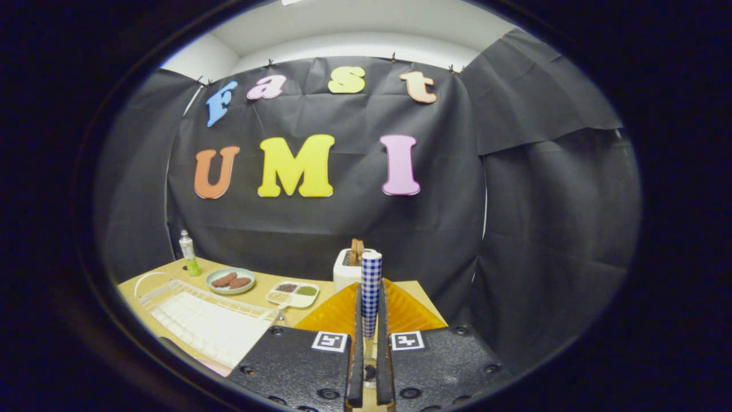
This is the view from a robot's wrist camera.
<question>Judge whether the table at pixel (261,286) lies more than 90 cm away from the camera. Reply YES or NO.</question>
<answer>NO</answer>
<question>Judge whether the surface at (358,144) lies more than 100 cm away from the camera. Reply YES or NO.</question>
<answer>NO</answer>
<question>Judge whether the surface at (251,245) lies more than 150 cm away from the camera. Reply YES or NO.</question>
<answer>NO</answer>
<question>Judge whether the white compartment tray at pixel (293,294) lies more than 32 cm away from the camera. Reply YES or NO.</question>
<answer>YES</answer>
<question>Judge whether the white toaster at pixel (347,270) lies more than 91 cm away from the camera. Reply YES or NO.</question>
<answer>NO</answer>
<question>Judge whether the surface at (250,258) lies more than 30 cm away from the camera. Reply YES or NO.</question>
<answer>YES</answer>
